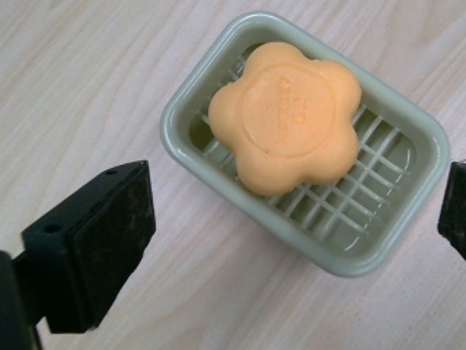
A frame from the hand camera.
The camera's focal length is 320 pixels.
Edge to edge, how wide is the soap in cm? Reply in plain English.
Approximately 5.6 centimetres.
How wide is the dish, so I know how far to open the claw in cm? Reply in plain English.
That'd be about 8.5 centimetres.
How far back from the lens is the soap in cm? Reply in plain English.
That's 11.9 centimetres.
How far is the dish from me, looking through this camera in cm? Reply in plain English.
That's 15.0 centimetres.
How long do you think the dish is in cm? Reply in plain English.
Estimated 12.2 centimetres.
Checking: how far is the soap @ (x=284, y=118) from the dish @ (x=395, y=123) in cm? Reply in plain English.
It comes to 6.2 centimetres.
